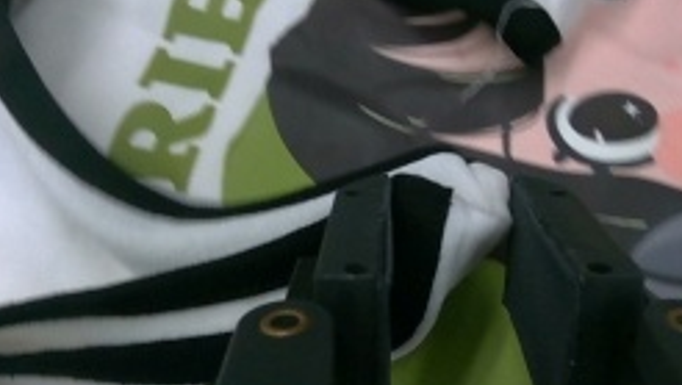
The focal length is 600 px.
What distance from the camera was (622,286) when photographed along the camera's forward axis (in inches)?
2.67

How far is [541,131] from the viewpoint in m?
0.127

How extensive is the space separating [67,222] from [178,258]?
0.092 feet

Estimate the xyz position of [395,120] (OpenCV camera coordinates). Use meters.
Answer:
(0.012, -0.016, 0.135)

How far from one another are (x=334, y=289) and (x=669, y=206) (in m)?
0.081

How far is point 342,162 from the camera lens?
0.440ft

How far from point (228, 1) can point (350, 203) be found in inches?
3.43

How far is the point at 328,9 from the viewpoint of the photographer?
0.150 metres

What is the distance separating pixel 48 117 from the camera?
13.6 cm

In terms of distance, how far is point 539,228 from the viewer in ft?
0.271

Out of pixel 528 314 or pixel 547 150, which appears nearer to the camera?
pixel 528 314

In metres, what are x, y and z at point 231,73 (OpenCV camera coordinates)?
(-0.026, -0.029, 0.150)

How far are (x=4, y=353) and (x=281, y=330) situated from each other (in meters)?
0.066

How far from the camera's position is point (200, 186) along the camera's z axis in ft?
0.455

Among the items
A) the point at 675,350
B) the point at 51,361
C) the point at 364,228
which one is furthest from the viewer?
the point at 51,361

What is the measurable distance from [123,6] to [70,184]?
0.062 meters

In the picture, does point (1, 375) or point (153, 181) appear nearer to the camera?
point (1, 375)

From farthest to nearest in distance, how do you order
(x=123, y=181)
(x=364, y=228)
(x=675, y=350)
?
(x=123, y=181)
(x=364, y=228)
(x=675, y=350)

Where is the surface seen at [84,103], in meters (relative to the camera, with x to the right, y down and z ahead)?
(-0.063, -0.022, 0.155)

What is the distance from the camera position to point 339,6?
0.150 meters

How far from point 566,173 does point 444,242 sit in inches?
1.69

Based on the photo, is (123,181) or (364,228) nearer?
(364,228)

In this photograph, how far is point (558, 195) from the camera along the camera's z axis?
0.092 metres
